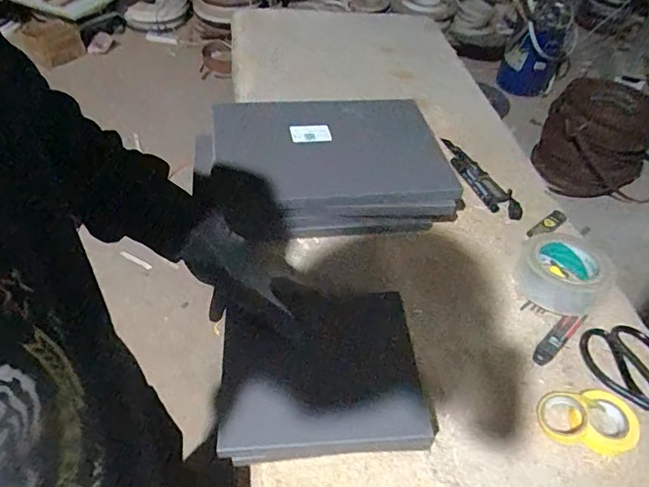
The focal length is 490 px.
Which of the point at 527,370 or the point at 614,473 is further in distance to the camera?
the point at 527,370

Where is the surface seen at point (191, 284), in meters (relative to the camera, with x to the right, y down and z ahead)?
(-0.482, 0.148, 1.761)

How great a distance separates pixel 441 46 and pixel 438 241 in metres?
0.553

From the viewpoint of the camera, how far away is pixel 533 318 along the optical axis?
0.625 m

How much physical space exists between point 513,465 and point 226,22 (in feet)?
8.145

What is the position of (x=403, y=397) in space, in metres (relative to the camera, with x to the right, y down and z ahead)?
(0.079, 0.154, 0.486)

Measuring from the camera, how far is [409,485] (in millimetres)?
475

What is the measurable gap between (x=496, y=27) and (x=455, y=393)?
2282 millimetres

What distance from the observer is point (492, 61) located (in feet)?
8.412

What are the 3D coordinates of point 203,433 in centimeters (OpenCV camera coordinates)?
(-36.4, 57.2, 146.7)

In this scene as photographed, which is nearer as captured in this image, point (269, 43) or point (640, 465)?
point (640, 465)

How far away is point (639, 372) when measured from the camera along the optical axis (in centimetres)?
57.2

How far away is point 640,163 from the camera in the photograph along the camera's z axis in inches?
78.61

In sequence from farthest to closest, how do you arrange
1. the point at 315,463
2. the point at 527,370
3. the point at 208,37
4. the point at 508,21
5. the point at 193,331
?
the point at 208,37, the point at 508,21, the point at 193,331, the point at 527,370, the point at 315,463

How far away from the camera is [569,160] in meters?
2.006

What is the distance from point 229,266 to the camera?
482mm

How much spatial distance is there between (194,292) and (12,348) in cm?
154.4

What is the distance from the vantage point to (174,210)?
18.91 inches

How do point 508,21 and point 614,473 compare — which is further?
point 508,21

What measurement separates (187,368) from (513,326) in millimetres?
1198

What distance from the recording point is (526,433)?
521 millimetres

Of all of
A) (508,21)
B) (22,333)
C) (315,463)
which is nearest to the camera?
(22,333)

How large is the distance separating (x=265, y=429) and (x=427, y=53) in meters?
0.888
